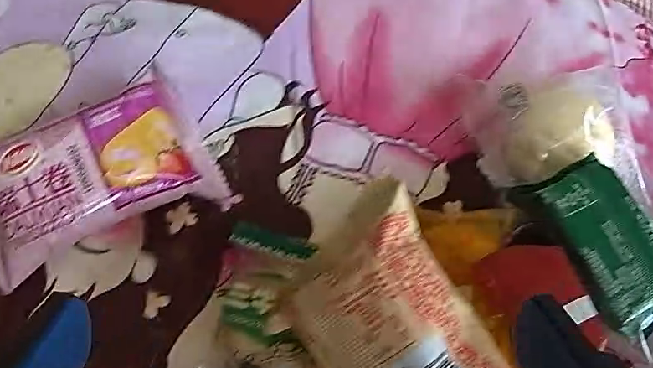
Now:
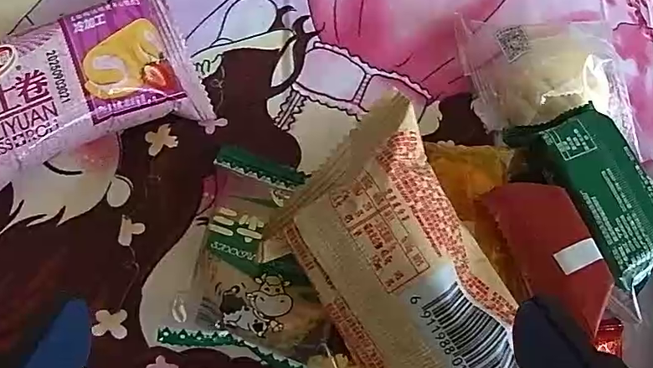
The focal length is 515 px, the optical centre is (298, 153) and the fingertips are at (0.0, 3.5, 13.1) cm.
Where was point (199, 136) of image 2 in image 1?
[216, 213]
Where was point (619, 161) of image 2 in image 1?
[619, 212]
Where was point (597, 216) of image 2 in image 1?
[596, 270]
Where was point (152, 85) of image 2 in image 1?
[168, 171]
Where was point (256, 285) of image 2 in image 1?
[270, 352]
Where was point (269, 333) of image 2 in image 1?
out of view
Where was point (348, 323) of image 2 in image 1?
out of view
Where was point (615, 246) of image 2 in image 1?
[616, 297]
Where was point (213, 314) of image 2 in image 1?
out of view
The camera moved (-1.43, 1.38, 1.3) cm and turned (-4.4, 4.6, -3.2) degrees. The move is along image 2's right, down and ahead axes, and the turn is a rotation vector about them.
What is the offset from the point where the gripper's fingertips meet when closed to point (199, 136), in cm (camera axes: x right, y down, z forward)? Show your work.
Same point in image 1: (216, 213)
Lens distortion: small
Without the rotation = (216, 213) rotated by (4.4, -4.6, 3.2) degrees = (171, 168)
Shift in y = 168 − 136 = 32 px
Pixels from centre = 168 − 153 = 15 px
Depth = (focal length × move down − pixels from centre × move ahead) / shift = (515 × 1.38 − 15 × 1.3) / 32 = (710.7 − 19.5) / 32 = 691.2 / 32 = 21.6 cm
Right of the camera = (x − centre x) × depth / focal length = (199 − 298) × 21.6 / 515 = -4.2 cm
Down from the camera = (y − centre y) × depth / focal length = (136 − 153) × 21.6 / 515 = -0.7 cm
Offset = (right, down, depth) − fingertips = (-4.2, -0.7, 21.6) − (0.0, 3.5, 13.1) = (-4.2, -4.2, 8.5) cm
Between the fingers? no
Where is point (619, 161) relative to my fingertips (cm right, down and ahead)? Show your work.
Same point in image 1: (619, 212)
Lens distortion: large, but it mostly cancels out here
Without the rotation = (619, 212) rotated by (4.4, -4.6, 3.2) degrees = (560, 186)
Shift in x = 560 − 619 = -59 px
Pixels from centre = 560 − 298 = 262 px
Depth = (focal length × move right − pixels from centre × move ahead) / shift = (515 × (-1.43) − 262 × 1.3) / (-59) = (-736.45 − 340.6) / (-59) = -1077.05 / (-59) = 18.3 cm
Right of the camera ≈ 13.2 cm
Down from the camera ≈ 0.3 cm
Offset = (right, down, depth) − fingertips = (13.2, 0.3, 18.3) − (0.0, 3.5, 13.1) = (13.2, -3.2, 5.2) cm
Between the fingers? no
